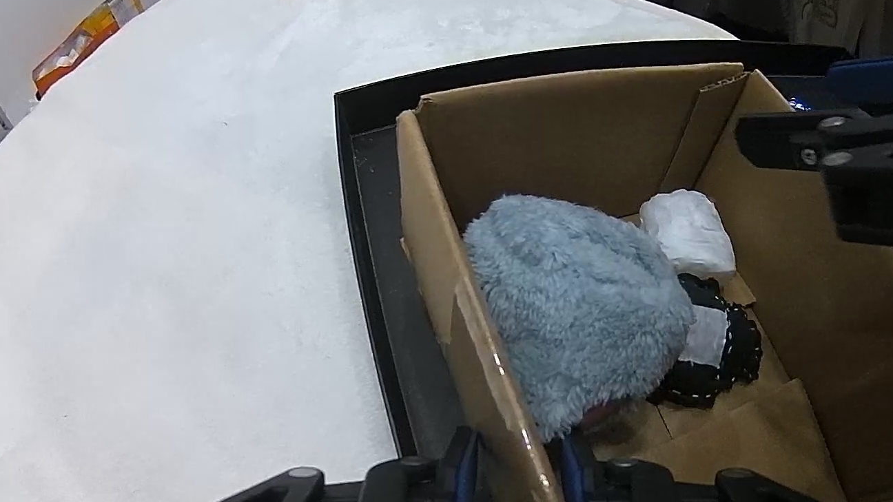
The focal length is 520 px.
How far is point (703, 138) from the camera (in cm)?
22.0
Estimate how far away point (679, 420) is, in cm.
21.3
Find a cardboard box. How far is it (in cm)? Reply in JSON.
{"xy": [858, 412], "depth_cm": 18.0}
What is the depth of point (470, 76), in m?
0.285
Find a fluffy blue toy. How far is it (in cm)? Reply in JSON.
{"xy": [590, 306], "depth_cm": 15.3}
